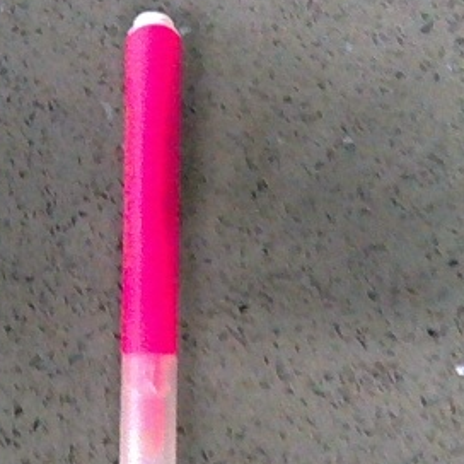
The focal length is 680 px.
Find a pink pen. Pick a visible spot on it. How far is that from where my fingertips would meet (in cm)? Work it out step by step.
Where the fingertips would meet: pixel (219, 434), depth ~ 10.0 cm
Pink pen: pixel (152, 55), depth ~ 18.4 cm
Ahead = object depth - fingertip depth = 18.4 - 10.0 = 8.4 cm
Right of the fingertips ~ -1.2 cm
Down from the fingertips ~ -8.4 cm
Distance = sqrt(ahead**2 + right**2 + down**2) = sqrt(8.4**2 + (-1.2)**2 + (-8.4)**2) = 11.9 cm
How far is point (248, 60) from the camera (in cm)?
19.7
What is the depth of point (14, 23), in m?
0.200
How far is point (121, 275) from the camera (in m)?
0.190
